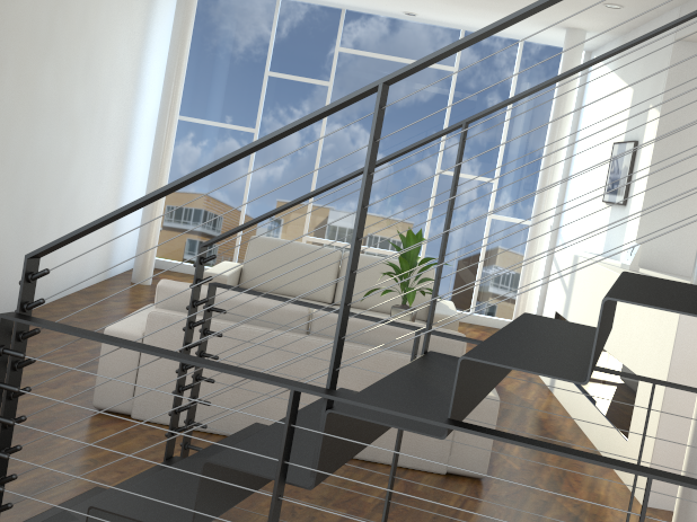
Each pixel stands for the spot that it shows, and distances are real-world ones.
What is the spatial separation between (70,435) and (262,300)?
889 millimetres

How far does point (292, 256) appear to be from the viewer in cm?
668

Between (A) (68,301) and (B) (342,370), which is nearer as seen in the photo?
(B) (342,370)

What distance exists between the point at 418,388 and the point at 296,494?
1.28 metres

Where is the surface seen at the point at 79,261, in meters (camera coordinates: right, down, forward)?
(-1.77, 0.00, 6.63)

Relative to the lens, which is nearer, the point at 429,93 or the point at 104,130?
the point at 104,130

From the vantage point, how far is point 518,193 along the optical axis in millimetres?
8376

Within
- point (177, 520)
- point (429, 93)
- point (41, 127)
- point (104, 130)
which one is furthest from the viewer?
point (429, 93)

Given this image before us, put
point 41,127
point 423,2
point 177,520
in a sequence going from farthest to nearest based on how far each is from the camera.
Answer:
point 423,2 > point 41,127 > point 177,520

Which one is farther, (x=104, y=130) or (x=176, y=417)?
(x=104, y=130)

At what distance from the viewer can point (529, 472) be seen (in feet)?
13.9

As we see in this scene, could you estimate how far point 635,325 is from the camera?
4.56 m

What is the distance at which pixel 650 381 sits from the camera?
9.11 feet

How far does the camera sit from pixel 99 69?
6286 millimetres

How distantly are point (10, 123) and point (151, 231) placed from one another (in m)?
2.50

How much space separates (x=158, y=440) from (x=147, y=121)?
4413 mm

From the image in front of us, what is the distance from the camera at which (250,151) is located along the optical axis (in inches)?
81.8

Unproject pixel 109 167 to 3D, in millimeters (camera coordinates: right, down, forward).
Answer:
(-1655, -651, 6948)

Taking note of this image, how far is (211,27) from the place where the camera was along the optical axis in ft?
27.3

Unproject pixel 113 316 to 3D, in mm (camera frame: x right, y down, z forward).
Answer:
(-1417, 332, 6070)

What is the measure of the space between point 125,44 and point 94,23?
0.77 m

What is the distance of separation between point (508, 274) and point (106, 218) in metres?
6.56

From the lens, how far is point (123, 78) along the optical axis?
6868 millimetres
